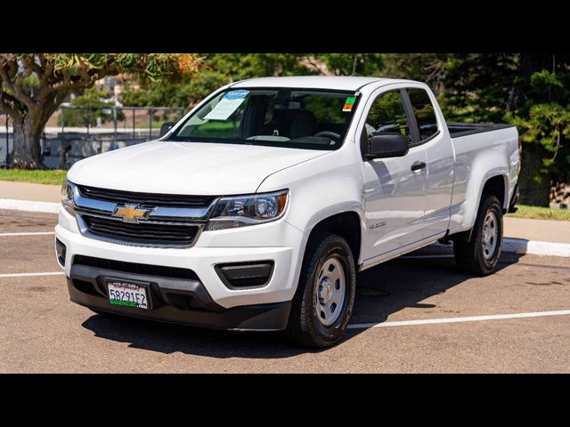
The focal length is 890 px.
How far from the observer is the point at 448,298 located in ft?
27.1

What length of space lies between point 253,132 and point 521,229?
5.70 m

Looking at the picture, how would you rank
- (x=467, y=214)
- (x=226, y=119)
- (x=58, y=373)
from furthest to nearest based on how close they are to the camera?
(x=467, y=214), (x=226, y=119), (x=58, y=373)

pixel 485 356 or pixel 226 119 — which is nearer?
pixel 485 356

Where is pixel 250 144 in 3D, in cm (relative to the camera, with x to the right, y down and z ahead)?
(-27, -55, 706)

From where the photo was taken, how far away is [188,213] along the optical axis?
5.77 metres

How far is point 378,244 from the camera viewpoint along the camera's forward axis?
7.15 m

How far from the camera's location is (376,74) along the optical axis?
41.8 metres

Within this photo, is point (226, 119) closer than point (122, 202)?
No

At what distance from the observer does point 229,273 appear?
5754mm

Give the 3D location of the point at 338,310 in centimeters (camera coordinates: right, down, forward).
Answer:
(40, 72, 654)

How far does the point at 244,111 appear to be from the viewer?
25.0ft

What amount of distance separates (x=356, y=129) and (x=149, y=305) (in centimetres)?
224

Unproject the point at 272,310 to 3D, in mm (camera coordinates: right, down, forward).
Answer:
(-86, 647, 5902)

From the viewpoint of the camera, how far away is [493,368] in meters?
6.00

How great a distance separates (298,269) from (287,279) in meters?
0.13

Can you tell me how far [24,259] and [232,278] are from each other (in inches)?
173

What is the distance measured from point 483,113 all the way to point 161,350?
21001mm

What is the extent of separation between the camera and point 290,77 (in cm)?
809

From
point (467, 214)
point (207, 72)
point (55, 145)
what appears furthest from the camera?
point (207, 72)

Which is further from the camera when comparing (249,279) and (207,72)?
(207,72)

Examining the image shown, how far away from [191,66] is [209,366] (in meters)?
16.7

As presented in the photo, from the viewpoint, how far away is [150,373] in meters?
5.72
